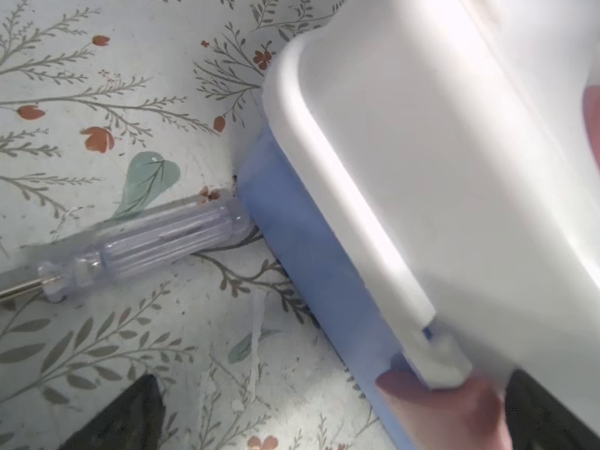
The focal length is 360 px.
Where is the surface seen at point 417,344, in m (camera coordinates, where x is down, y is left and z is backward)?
(0.033, -0.036, -0.109)

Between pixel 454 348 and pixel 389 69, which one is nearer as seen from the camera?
pixel 389 69

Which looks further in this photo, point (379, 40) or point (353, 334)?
point (353, 334)

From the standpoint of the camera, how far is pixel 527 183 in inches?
2.83

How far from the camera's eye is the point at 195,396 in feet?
0.488

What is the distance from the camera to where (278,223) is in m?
0.152

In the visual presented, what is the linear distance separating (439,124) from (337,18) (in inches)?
1.48

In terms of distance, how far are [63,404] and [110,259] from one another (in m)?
0.046

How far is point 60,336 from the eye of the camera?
13.6cm

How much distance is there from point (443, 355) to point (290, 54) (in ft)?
0.309

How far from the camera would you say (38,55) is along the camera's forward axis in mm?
155

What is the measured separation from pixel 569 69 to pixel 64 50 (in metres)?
0.193

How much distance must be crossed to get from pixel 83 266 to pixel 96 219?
17mm

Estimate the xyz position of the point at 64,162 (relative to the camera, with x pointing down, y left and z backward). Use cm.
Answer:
(-2.4, 9.2, -14.9)

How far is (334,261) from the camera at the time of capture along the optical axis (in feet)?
0.432

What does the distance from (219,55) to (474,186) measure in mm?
161

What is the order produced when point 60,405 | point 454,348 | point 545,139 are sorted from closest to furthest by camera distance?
point 545,139
point 454,348
point 60,405

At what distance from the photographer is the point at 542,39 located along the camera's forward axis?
0.086 m

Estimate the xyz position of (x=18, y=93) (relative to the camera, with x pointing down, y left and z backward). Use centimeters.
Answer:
(-5.0, 11.0, -14.9)

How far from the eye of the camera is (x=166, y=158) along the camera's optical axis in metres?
0.167

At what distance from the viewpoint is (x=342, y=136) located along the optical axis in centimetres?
9.7

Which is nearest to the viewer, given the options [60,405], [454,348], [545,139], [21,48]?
[545,139]
